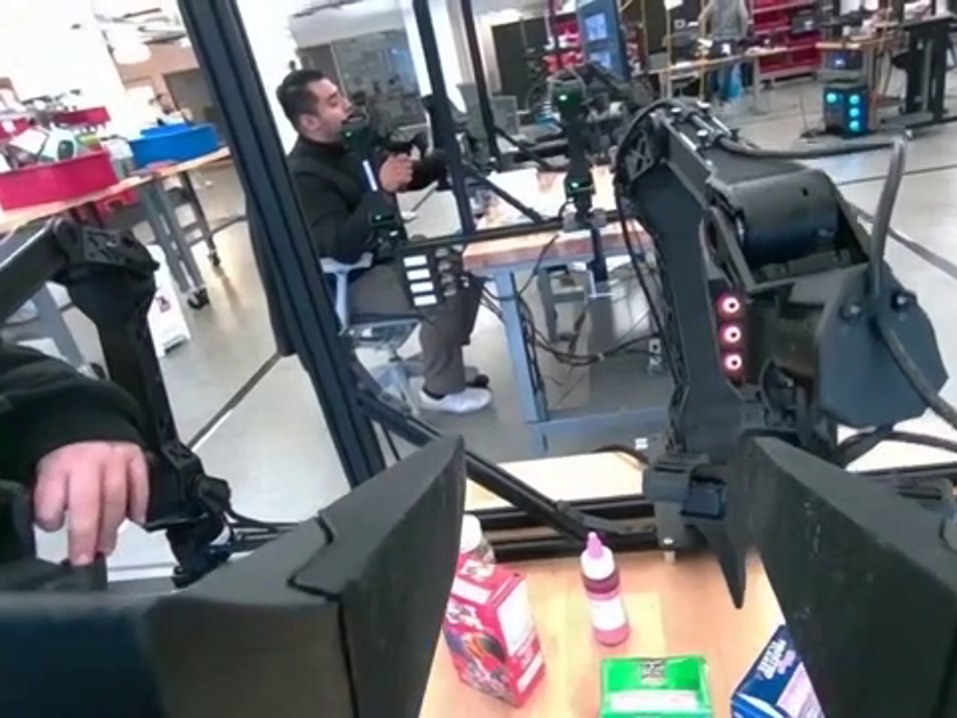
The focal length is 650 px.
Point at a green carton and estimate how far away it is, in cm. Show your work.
Position in the image: (654, 687)
Edges: (603, 687), (708, 687)
Size in pixels = 708 - 603 = 105 px
Actual size: about 6.9 cm
Distance = focal length * actual size / size in pixels = 650 * 6.9 / 105 = 42.7 cm
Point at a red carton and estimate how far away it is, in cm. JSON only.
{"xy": [489, 629], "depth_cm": 52.7}
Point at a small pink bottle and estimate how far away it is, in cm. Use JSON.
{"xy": [601, 577], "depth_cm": 56.9}
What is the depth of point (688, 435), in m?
0.625
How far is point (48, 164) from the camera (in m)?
3.418
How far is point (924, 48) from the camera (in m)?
5.523
